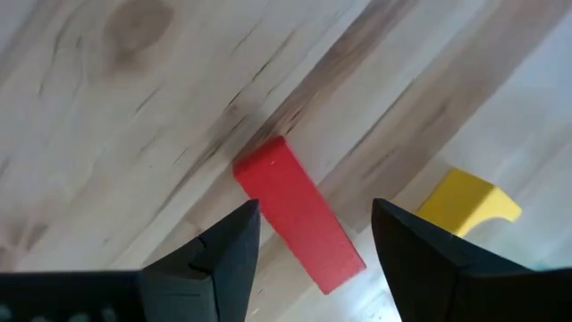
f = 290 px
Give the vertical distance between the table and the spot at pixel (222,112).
Its height is 0.00 metres.
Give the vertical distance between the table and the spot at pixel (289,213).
Its height is 0.02 metres.
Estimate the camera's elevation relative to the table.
The camera is at 0.14 metres.
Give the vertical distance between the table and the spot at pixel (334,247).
Its height is 0.02 metres.
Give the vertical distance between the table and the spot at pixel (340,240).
Its height is 0.02 metres.
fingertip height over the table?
The drop is 0.05 metres.
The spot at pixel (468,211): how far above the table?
Its height is 0.03 metres.
